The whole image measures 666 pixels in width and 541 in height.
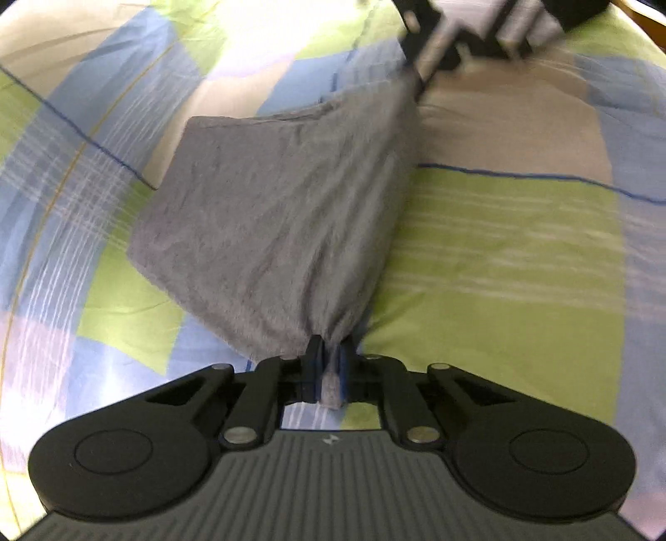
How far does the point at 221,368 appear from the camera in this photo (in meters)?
0.090

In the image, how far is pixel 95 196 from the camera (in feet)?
0.731

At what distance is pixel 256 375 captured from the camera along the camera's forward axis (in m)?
0.088

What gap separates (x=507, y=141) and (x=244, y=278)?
0.171 m

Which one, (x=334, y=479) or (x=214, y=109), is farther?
(x=214, y=109)

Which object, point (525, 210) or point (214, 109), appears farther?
point (214, 109)

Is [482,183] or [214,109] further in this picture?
[214,109]

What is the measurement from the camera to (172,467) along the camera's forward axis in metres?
0.045

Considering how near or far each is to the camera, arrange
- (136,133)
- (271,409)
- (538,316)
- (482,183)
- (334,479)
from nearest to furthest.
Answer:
(334,479) < (271,409) < (538,316) < (482,183) < (136,133)

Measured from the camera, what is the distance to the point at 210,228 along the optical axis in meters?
0.193

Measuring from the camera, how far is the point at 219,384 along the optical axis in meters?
0.078

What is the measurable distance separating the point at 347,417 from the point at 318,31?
37.3cm

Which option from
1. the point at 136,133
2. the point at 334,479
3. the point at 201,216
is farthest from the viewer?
the point at 136,133

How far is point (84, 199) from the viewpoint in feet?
0.698

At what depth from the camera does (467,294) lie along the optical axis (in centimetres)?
13.5

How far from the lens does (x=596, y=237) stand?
0.110m

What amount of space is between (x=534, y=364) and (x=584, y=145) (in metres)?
0.129

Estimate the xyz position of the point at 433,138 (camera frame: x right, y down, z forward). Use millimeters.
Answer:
(59, -81, 166)

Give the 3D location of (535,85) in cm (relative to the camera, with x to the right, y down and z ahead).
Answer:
(13.8, -12.9, 15.0)

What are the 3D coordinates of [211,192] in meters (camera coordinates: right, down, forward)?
(-0.086, -0.058, 0.203)

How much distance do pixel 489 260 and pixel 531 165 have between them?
6.1 centimetres

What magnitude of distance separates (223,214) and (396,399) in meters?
0.163
